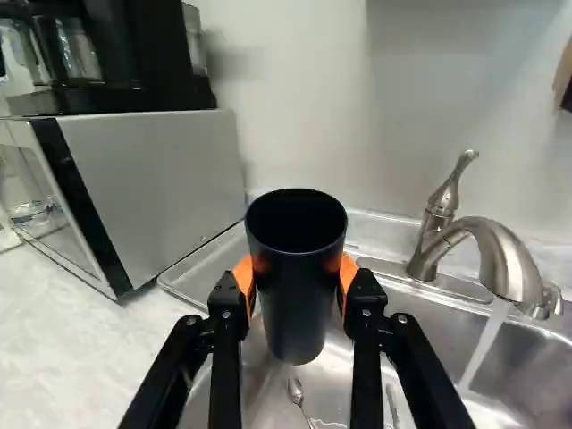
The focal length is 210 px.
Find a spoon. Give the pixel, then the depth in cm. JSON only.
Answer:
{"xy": [296, 391], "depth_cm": 45.0}

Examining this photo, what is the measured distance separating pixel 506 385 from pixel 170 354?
60.0 centimetres

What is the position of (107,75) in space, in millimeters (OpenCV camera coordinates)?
(-334, -265, 370)

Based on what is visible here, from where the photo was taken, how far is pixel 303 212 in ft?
0.626

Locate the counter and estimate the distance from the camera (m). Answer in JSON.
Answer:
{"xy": [89, 339], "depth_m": 0.339}

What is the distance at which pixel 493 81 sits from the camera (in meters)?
0.362

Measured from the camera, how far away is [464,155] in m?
0.324

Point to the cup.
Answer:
(297, 295)

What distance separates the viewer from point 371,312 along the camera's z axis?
126 millimetres

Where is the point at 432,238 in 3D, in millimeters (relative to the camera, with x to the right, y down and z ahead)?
(246, 27, 380)

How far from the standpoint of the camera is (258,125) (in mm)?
586

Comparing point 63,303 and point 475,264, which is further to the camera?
point 475,264

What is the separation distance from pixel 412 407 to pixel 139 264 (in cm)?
45.1

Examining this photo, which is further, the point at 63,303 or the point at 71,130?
the point at 63,303

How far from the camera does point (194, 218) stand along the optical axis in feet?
1.587

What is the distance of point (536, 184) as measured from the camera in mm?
394

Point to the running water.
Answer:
(486, 345)

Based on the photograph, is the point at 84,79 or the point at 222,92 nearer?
the point at 84,79

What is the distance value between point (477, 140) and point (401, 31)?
0.250m

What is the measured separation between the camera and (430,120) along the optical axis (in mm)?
425

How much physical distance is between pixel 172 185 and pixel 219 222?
168mm
